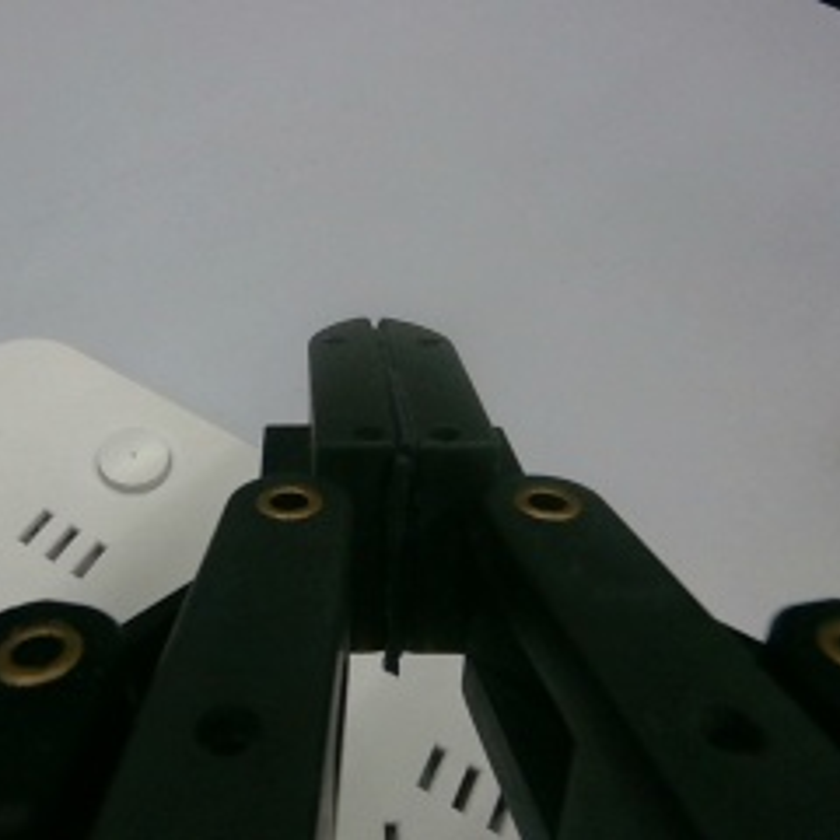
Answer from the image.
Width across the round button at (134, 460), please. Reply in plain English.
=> 14 mm wide.
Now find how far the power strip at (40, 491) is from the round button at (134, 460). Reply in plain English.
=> That's roughly 19 mm.
